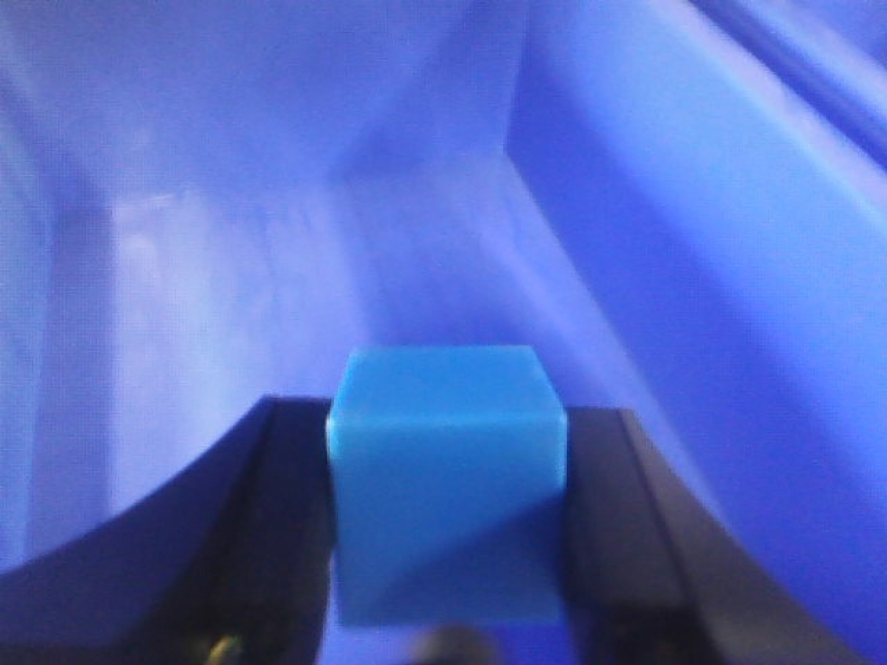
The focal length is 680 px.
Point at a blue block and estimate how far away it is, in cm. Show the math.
Pixel: (448, 435)
Edges: (446, 348), (450, 620)
Size in the image = √((450 − 446)² + (620 − 348)²) = 272 px
True size ≈ 4.0 cm
Distance = focal length × true size / size in the image = 680 × 4.0 / 272 = 10.0 cm
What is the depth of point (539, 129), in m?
0.407
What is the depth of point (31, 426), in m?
0.317
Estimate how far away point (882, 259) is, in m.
0.200
